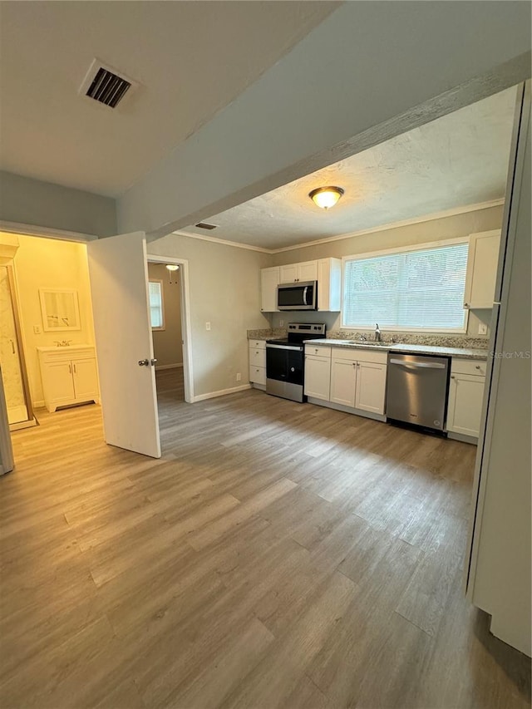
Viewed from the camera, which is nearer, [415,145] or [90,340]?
[415,145]

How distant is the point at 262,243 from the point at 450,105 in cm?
399

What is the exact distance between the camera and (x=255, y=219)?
358 cm

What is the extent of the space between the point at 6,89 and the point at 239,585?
286 centimetres

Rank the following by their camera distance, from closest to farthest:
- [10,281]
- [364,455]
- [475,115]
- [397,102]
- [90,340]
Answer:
[397,102]
[475,115]
[364,455]
[10,281]
[90,340]

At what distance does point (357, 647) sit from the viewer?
3.88 ft

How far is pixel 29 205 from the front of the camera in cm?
243

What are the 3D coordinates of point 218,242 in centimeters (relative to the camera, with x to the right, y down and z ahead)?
(-77, -182, 455)

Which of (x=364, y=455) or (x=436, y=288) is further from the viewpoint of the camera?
(x=436, y=288)

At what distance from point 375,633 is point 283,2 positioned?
2.62 meters

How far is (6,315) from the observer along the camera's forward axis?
3572mm

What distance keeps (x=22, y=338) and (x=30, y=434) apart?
1287mm

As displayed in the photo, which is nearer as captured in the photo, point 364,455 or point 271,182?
point 271,182

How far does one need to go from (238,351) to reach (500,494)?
13.8ft

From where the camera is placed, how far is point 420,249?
361 cm

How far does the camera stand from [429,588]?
1.44 m

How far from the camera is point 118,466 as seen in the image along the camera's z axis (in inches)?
102

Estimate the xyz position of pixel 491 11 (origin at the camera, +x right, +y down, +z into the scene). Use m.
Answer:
(0.67, -1.02, 0.83)

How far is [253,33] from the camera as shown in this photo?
121cm

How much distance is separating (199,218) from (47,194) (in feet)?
5.17

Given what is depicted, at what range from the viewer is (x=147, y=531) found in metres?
1.82

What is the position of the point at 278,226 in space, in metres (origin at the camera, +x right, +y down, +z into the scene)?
(0.17, -1.76, 3.87)

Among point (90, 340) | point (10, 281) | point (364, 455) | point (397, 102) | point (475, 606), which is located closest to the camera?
point (397, 102)
